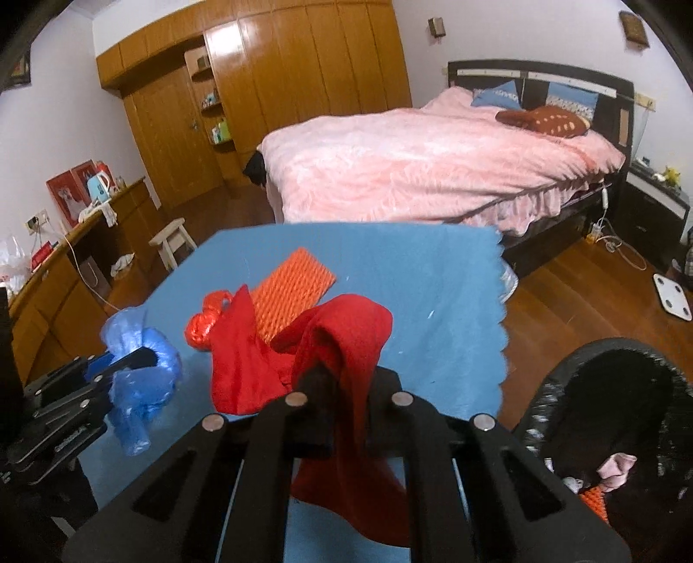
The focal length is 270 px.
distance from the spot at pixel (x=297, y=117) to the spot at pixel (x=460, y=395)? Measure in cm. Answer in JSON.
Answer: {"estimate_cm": 315.6}
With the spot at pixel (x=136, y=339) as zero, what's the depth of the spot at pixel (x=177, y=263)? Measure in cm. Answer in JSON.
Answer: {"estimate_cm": 151.4}
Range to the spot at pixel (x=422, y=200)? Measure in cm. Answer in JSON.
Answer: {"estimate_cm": 60.4}
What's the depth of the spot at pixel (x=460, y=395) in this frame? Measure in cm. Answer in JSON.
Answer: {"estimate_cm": 20.4}
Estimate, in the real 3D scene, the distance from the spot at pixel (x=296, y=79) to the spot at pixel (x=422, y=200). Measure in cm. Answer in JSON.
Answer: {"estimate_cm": 276.6}
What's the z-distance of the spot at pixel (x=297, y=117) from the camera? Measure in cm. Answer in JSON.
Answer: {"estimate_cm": 255.4}
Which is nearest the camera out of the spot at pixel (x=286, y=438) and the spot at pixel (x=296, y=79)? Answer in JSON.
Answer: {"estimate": "spot at pixel (x=286, y=438)"}
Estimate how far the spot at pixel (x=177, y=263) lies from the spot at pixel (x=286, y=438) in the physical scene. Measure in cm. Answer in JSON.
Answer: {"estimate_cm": 201.7}
